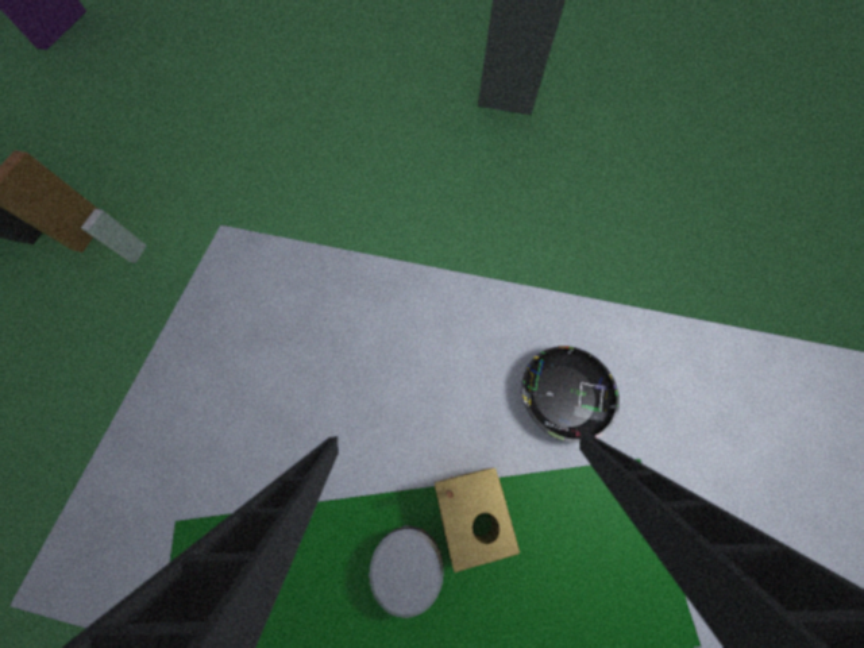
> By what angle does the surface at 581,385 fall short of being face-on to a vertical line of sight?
~1 degree
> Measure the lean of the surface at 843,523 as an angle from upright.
~90 degrees
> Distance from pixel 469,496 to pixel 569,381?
~22.6 centimetres
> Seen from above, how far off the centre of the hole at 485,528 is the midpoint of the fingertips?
~9.2 centimetres
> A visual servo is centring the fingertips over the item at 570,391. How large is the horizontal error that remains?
~21.1 centimetres
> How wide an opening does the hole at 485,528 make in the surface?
~3.2 centimetres
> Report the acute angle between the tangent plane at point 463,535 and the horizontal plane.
~0 degrees
